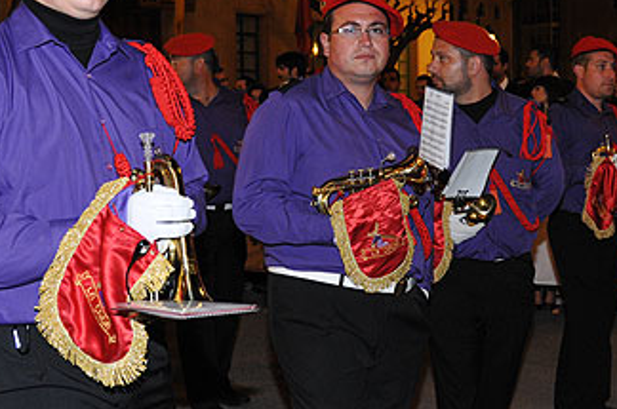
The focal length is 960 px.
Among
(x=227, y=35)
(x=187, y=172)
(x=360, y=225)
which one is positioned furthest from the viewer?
(x=227, y=35)

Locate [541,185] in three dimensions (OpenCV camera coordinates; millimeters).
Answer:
(1263, -105, 5218)

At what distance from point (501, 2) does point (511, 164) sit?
59.4m

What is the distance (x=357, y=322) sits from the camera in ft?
12.5

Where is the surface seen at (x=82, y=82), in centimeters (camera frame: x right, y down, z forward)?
(-59, -32, 252)

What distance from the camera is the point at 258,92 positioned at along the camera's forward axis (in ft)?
47.3

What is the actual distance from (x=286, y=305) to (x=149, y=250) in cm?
156

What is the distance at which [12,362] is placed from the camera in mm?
2410

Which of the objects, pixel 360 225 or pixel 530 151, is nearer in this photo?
pixel 360 225

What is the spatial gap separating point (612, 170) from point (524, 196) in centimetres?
139

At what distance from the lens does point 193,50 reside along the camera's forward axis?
7.14 metres

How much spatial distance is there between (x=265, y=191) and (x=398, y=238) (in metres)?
0.59

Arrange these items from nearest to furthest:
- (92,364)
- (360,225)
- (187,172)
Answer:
(92,364) → (187,172) → (360,225)

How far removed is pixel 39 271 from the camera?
228 centimetres

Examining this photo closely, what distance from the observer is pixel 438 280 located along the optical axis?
4761 millimetres

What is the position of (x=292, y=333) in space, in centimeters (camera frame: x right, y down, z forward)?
(-6, 52, 390)

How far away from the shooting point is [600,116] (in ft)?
21.3

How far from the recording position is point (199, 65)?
23.8 feet

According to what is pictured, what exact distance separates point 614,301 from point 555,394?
84cm

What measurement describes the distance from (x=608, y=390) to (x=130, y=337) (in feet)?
15.4

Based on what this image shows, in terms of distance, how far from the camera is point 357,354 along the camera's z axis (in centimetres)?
382

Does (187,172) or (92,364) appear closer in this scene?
(92,364)

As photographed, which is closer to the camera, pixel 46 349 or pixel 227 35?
pixel 46 349
